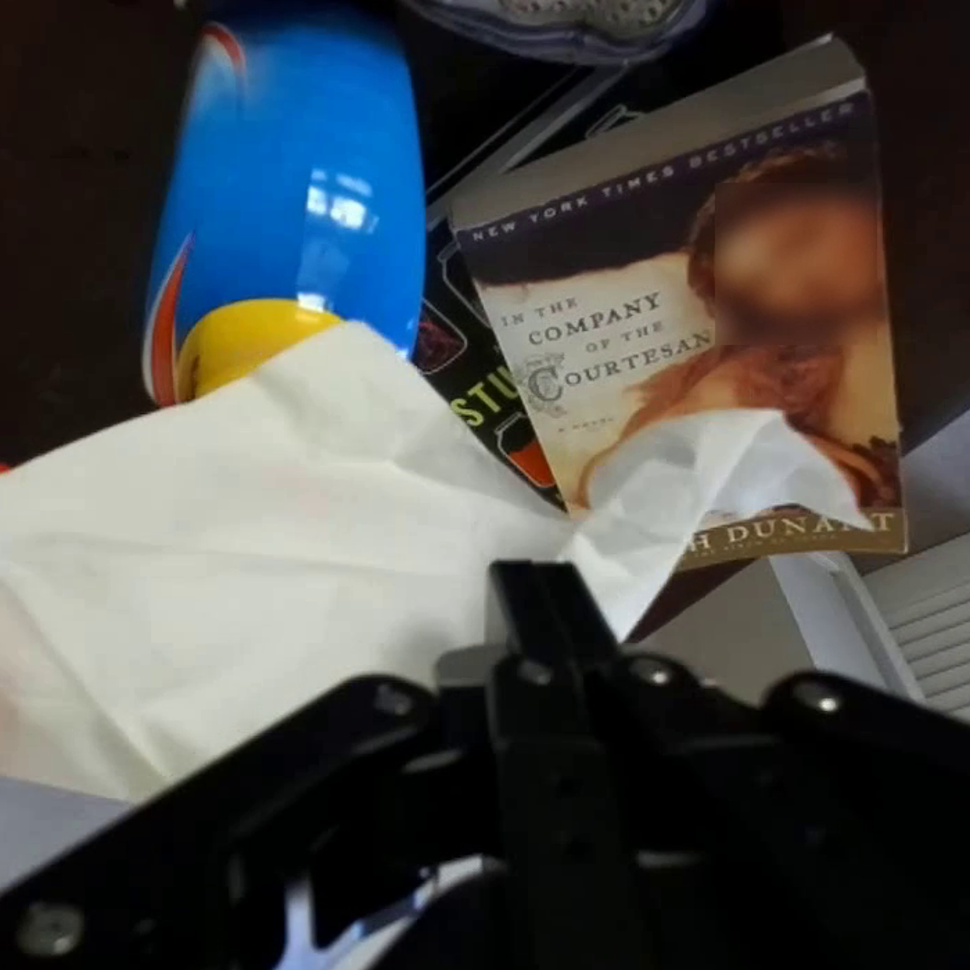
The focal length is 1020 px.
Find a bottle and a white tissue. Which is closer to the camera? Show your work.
Bottle: pixel (291, 223), depth ≈ 25.3 cm
White tissue: pixel (57, 621), depth ≈ 17.8 cm
Comparison: 17.8 < 25.3
Answer: white tissue
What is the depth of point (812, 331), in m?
0.36
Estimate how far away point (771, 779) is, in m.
0.10
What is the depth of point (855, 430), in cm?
38.9
